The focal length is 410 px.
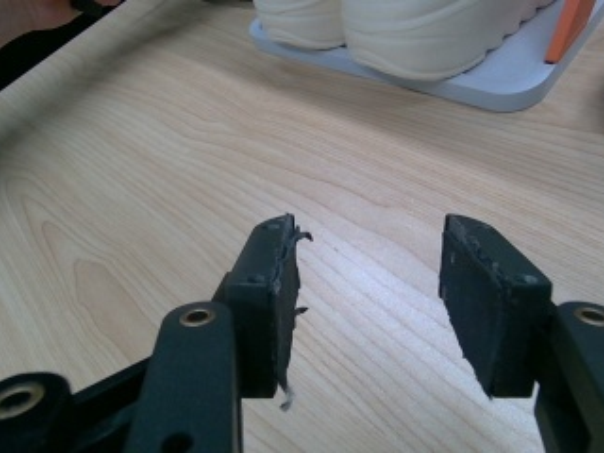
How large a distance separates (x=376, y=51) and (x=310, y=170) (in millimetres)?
76

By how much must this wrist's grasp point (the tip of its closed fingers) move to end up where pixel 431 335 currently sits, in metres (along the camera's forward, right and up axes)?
(0.052, 0.034, -0.038)

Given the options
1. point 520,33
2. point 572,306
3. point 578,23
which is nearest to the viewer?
point 572,306

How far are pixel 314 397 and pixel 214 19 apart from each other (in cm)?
36.8

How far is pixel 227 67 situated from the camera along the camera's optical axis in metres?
0.342

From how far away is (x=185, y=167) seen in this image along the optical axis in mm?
284

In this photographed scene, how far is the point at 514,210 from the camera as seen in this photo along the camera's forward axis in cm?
18.1

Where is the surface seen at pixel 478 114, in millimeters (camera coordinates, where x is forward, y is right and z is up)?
(221, 99, 63)

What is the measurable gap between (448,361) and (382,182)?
0.099 meters

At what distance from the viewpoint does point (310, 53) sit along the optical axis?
0.968ft

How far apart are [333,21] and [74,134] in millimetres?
238

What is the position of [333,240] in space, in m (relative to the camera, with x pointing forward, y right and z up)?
(0.207, 0.016, -0.007)

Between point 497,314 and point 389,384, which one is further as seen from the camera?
point 389,384

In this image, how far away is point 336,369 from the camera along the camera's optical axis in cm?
17.0

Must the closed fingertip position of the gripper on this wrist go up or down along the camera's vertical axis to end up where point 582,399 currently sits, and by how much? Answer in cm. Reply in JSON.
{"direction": "down", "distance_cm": 1.8}

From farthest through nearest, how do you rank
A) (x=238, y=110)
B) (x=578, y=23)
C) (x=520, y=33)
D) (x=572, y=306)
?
(x=238, y=110) > (x=520, y=33) > (x=578, y=23) > (x=572, y=306)

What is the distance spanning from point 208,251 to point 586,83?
224mm

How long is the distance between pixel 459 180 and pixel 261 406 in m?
0.140

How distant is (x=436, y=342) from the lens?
0.161 metres

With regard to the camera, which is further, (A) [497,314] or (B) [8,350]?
(B) [8,350]

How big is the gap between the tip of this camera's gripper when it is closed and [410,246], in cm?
8.5

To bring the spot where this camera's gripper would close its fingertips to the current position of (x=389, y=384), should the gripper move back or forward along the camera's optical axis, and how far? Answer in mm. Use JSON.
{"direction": "forward", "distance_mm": 48}

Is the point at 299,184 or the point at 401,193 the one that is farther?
the point at 299,184

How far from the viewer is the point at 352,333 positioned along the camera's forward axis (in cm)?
17.6

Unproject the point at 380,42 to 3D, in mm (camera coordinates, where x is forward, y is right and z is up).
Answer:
(217, 42, 99)

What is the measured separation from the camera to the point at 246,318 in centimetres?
7.5

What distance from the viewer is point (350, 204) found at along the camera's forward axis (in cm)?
21.6
